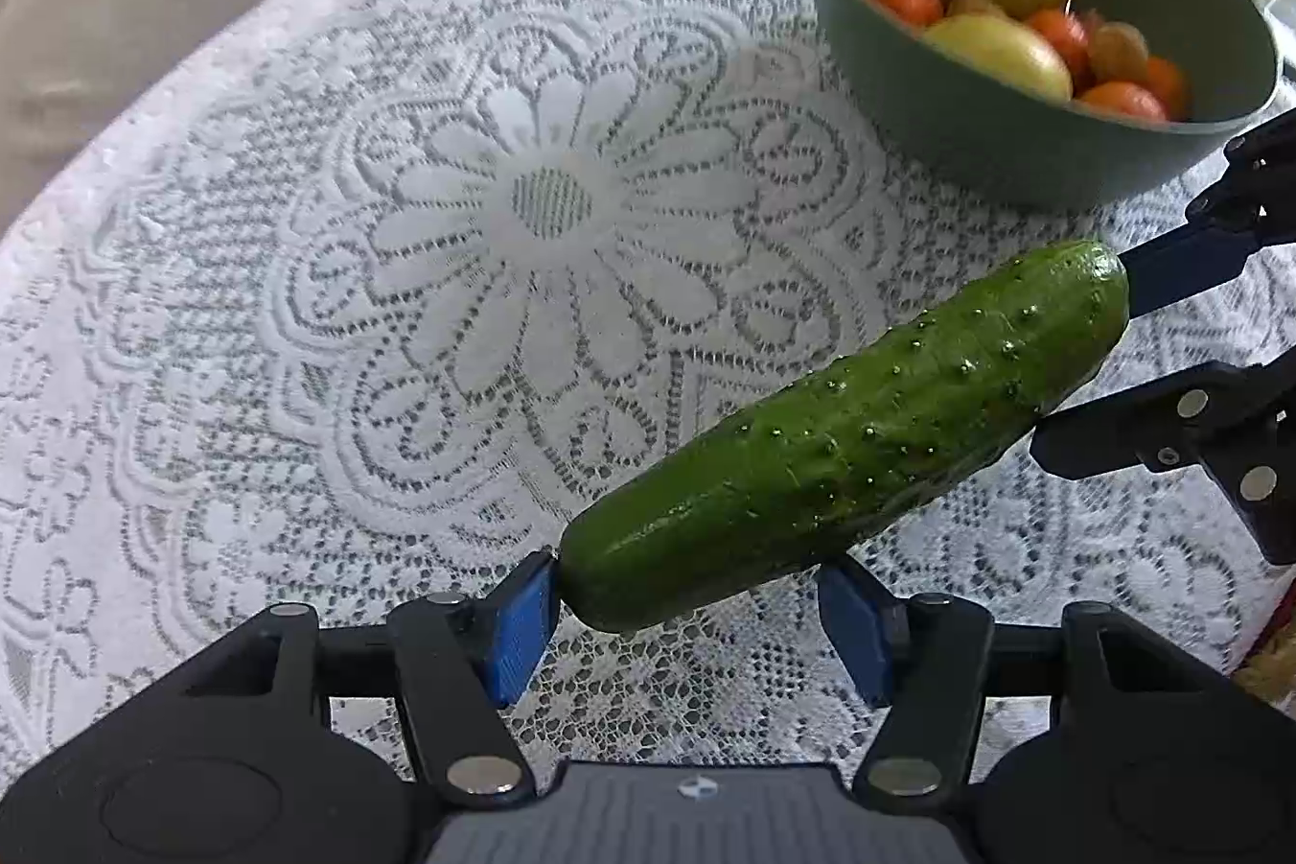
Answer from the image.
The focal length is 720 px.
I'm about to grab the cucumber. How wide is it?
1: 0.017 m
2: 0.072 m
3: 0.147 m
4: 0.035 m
4
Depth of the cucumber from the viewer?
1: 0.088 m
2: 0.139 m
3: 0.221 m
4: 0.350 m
2
